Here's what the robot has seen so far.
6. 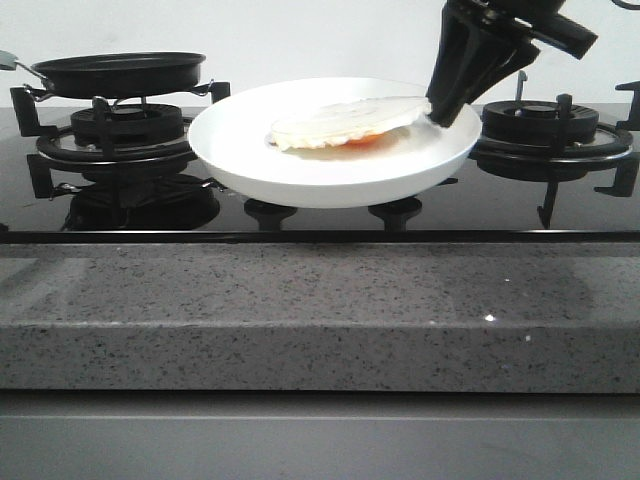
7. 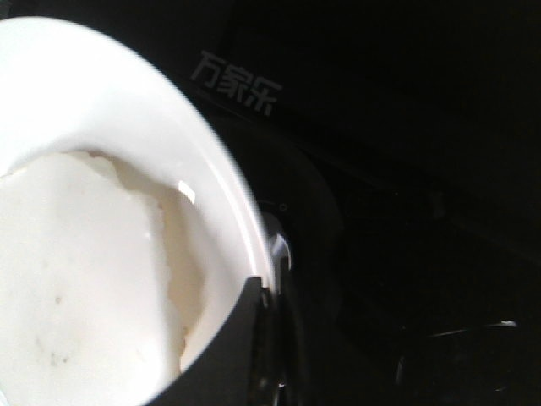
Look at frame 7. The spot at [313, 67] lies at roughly 0.184 m from the camera.
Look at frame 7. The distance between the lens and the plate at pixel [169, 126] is 0.133 m.
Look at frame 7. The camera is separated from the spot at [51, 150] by 0.163 m.
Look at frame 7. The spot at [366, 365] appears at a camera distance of 0.064 m.
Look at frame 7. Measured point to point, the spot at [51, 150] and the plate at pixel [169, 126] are 0.061 m apart.
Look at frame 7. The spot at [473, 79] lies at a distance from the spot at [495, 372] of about 0.114 m.
